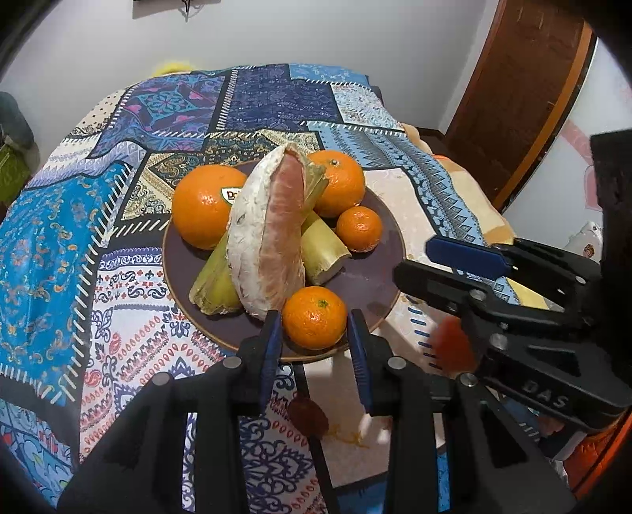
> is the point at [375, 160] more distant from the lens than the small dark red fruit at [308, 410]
Yes
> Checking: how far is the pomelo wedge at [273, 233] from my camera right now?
Around 11.1 cm
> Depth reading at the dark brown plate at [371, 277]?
Around 18.4 cm
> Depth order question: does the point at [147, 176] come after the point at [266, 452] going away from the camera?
Yes
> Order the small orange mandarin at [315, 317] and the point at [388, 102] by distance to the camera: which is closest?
The small orange mandarin at [315, 317]
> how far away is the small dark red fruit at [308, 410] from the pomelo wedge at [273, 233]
Around 10.3 cm
